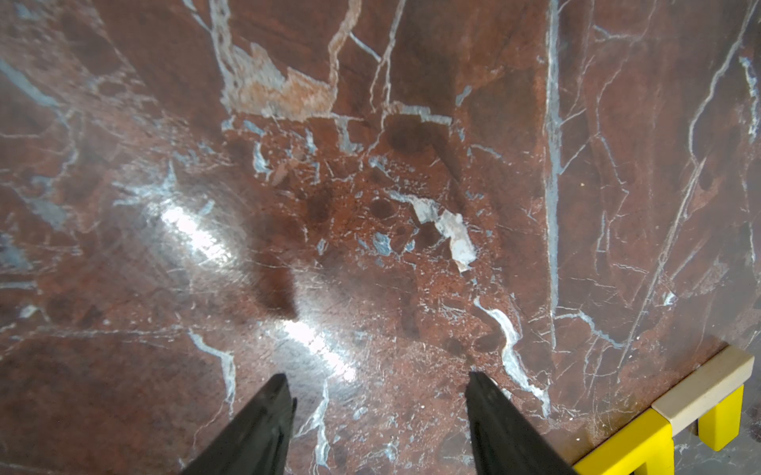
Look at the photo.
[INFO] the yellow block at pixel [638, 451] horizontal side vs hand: right
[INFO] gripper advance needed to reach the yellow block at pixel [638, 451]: 5.7cm
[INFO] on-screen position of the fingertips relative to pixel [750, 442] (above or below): above
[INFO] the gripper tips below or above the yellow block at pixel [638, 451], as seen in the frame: above
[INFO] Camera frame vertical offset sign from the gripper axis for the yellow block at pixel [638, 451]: down
